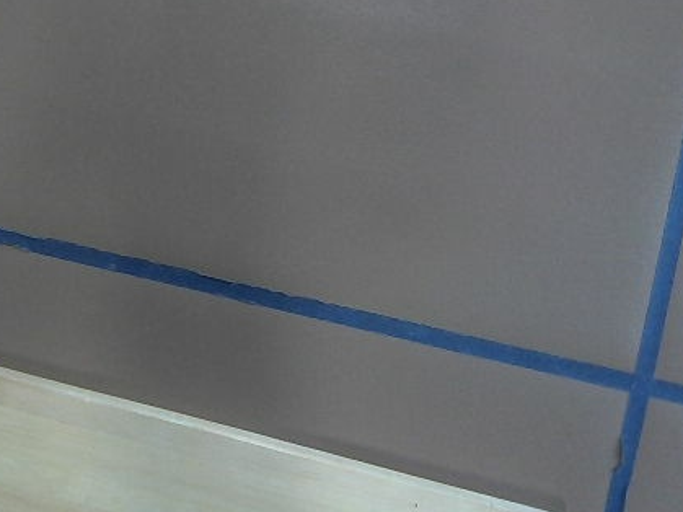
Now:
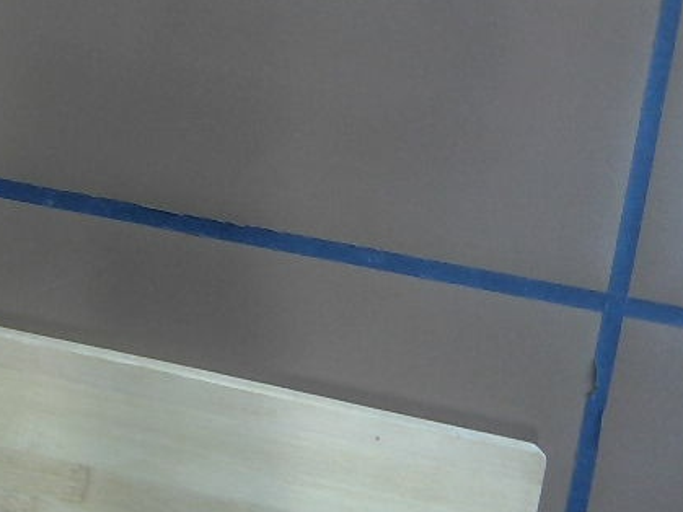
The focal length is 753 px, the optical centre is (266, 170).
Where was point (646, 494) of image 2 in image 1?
out of view
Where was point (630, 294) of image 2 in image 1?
[655, 376]
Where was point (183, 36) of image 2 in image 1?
[242, 116]
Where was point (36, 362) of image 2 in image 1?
[95, 420]
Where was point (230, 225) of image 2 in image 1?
[281, 295]
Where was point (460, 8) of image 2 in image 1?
[503, 100]
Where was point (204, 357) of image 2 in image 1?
[252, 420]
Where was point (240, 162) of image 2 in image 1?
[292, 236]
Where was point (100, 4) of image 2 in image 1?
[166, 82]
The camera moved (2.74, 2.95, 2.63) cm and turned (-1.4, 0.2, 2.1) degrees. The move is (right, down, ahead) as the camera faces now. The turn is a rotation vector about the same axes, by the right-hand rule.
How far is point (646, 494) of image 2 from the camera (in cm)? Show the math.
Match in image 1: out of view, so can't triangulate
Depth ~ 37.3 cm
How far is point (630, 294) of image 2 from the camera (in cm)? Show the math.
Match in image 1: (655, 376)
Lens distortion: small
With the camera's turn undone = (655, 376) rotated by (1.4, -0.2, -2.1) degrees = (656, 342)
Shift in y = 342 - 294 = 48 px
Pixels from centre = 342 - 170 = 172 px
Depth = (focal length * move down - pixels from centre * move ahead) / shift = (753 * 2.95 - 172 * 2.63) / 48 = (2221.35 - 452.36) / 48 = 1768.99 / 48 = 36.9 cm
